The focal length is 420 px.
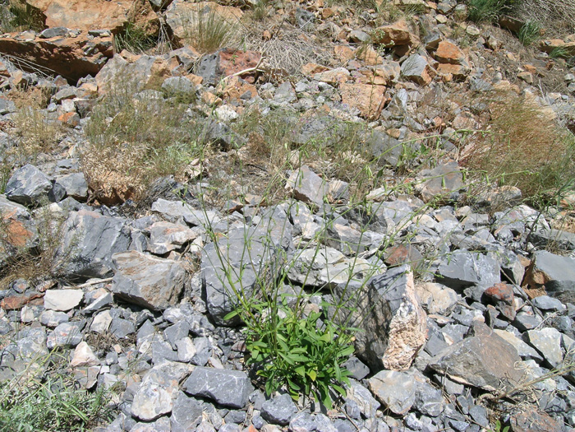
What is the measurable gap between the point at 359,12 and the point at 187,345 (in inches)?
225

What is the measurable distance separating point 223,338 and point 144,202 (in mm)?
1352

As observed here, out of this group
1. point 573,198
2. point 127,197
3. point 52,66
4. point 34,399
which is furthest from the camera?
point 52,66

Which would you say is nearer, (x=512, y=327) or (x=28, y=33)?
(x=512, y=327)

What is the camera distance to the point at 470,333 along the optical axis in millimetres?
2393

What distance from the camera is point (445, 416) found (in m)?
2.06

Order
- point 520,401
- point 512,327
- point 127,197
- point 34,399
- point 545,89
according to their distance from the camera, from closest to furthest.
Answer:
point 34,399
point 520,401
point 512,327
point 127,197
point 545,89

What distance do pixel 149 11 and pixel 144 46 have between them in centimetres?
46

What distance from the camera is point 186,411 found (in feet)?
6.25

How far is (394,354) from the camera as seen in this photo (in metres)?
2.13

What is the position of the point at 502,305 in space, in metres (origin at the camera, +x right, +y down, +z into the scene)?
(1.33, 0.56, 2.62)

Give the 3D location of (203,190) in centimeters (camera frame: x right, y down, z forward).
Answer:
(-66, -20, 330)

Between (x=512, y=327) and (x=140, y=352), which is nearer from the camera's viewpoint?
(x=140, y=352)

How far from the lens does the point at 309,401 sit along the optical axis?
201 centimetres

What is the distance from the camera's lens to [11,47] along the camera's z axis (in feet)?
14.4

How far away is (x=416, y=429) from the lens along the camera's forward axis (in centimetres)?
201

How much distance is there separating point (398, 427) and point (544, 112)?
472 centimetres

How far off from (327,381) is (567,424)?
4.07 feet

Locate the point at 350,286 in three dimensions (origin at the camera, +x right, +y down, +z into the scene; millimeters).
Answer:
(347, 390, 2324)

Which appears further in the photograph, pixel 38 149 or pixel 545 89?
pixel 545 89

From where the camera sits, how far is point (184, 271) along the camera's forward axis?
8.18 ft

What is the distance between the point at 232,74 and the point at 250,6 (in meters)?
1.75

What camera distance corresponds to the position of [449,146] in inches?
169
